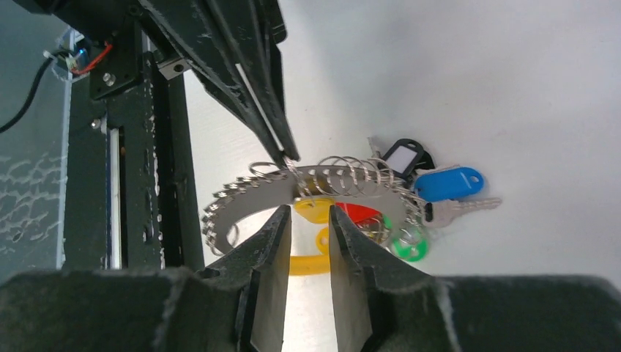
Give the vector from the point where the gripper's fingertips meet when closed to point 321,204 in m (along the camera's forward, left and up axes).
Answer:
(0.032, -0.006, 0.001)

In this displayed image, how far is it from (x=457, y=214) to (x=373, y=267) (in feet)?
0.53

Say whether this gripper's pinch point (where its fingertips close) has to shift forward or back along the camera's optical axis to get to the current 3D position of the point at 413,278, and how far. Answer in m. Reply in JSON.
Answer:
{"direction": "back", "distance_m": 0.080}

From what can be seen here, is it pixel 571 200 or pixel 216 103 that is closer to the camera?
pixel 571 200

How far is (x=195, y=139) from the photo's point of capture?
1.021ft

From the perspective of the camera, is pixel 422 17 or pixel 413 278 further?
pixel 422 17

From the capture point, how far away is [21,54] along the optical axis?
0.45 meters

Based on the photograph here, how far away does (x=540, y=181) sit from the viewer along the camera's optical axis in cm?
21.1

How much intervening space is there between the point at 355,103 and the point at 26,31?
51.9 centimetres

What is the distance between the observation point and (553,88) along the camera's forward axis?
224mm

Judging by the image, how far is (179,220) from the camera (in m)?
0.30

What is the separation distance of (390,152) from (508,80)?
0.10m

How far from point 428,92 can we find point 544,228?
0.414 feet

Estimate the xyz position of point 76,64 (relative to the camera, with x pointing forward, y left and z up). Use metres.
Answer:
(0.386, 0.293, 0.138)

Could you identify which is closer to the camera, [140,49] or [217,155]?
[217,155]

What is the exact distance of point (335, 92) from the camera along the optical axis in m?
0.28

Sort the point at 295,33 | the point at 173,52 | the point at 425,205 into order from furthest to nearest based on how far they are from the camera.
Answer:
the point at 295,33, the point at 425,205, the point at 173,52

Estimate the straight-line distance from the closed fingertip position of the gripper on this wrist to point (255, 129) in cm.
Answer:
4.7

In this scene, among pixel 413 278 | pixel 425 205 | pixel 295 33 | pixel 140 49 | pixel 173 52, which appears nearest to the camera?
pixel 413 278

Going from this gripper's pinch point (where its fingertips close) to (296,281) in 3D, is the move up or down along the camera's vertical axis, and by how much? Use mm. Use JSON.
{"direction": "down", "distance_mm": 64}

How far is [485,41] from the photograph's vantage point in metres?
0.25

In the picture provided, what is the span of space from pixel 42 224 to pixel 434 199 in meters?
0.40

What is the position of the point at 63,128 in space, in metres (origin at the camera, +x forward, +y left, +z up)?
(0.373, 0.300, 0.057)

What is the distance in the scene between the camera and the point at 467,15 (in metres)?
0.26

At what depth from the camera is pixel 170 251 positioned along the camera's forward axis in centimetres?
28.9

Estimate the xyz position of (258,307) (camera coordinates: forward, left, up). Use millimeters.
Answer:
(55, 10, -23)

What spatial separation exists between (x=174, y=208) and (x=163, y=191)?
0.02 m
